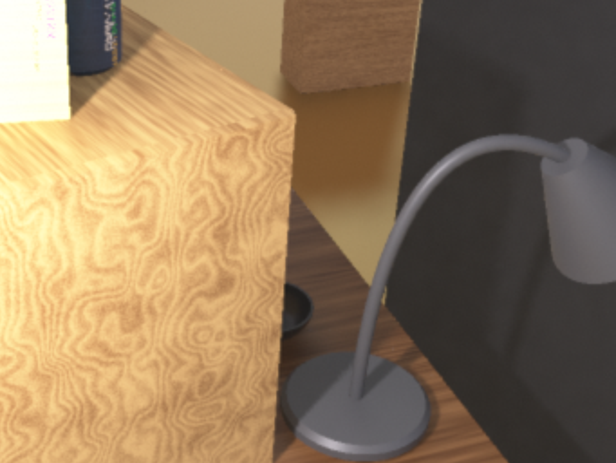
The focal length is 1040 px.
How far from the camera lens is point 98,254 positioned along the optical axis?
65.6 centimetres

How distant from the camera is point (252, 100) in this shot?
72.4 cm

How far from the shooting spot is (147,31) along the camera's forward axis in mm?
822

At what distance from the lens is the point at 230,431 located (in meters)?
0.821

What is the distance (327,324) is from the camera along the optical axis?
104.5 centimetres

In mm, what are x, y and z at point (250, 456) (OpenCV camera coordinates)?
(-47, 180, 852)

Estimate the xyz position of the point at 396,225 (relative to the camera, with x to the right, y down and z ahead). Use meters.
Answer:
(0.070, -0.006, 0.839)

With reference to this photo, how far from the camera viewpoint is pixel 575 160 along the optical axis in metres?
0.824

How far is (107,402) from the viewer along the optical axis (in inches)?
28.45

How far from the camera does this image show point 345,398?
0.927 m

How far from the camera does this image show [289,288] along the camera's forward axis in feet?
3.441
